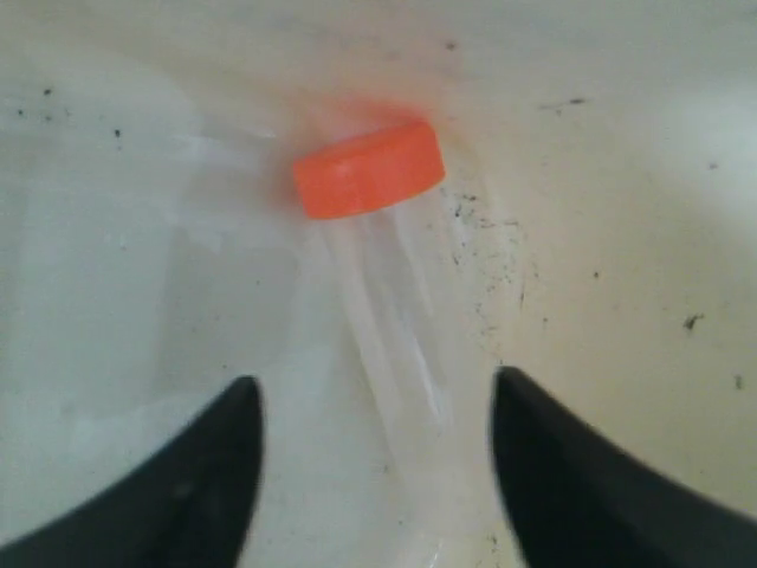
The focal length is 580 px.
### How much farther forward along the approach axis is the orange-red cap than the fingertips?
22 millimeters

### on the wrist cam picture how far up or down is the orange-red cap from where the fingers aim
up: 45 millimeters

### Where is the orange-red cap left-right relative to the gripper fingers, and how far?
left: 2 millimeters

